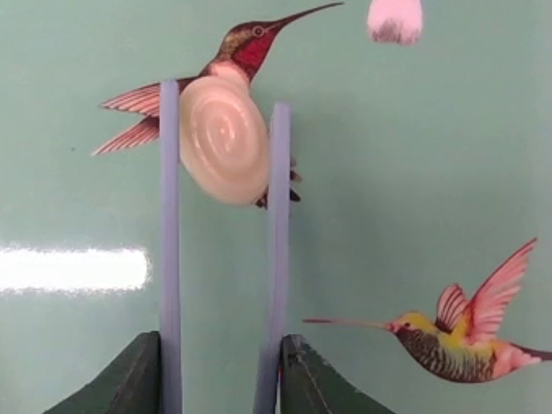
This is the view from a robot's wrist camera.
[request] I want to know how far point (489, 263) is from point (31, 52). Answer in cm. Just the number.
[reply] 15.2
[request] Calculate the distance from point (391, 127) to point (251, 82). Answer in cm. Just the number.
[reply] 4.5
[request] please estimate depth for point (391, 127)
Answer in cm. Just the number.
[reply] 20.0
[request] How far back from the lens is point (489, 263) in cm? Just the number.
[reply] 20.0
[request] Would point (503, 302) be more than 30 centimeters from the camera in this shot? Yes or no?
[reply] No.
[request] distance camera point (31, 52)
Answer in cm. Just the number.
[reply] 18.8
